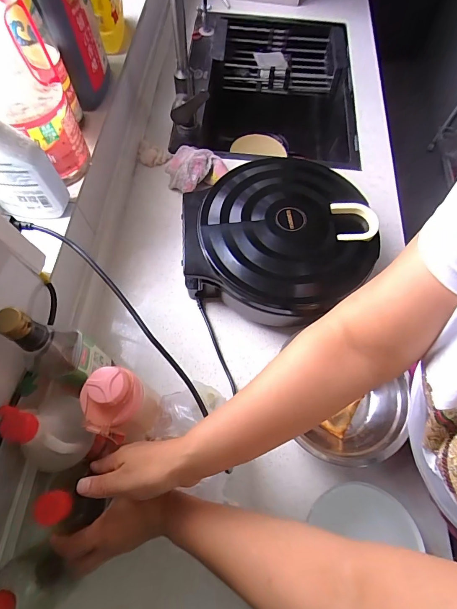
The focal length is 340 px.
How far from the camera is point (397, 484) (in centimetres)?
53.0

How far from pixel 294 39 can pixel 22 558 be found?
4.057ft

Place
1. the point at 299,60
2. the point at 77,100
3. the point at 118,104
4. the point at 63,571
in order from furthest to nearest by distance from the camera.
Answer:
the point at 299,60
the point at 118,104
the point at 77,100
the point at 63,571

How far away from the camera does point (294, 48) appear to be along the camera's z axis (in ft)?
3.128

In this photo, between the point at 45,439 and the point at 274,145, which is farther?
the point at 274,145

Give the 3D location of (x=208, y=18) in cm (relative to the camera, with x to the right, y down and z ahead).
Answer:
(-5.2, -75.2, 88.1)

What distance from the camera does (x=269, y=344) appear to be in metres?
0.604

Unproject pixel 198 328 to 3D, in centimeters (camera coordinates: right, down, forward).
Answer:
(-5.5, 4.4, 61.1)

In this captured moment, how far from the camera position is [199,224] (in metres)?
0.555

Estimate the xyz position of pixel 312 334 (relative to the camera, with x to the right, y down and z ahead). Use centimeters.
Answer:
(8.9, 3.1, 35.5)

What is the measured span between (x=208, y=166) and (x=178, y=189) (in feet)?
0.266

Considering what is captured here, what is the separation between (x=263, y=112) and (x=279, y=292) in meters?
0.844

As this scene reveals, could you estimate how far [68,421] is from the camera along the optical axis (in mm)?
402

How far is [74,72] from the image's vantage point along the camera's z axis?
1.875 ft

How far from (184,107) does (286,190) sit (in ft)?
1.046

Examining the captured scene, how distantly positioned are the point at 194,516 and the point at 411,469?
378mm

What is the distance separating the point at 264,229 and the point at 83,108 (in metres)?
0.409

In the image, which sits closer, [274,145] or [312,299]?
[312,299]

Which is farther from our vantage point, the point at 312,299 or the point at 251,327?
the point at 251,327

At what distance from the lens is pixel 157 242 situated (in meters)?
0.686

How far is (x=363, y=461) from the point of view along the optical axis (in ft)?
1.572

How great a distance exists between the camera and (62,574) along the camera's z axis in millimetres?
389

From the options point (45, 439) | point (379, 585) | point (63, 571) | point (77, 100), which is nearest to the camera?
point (379, 585)
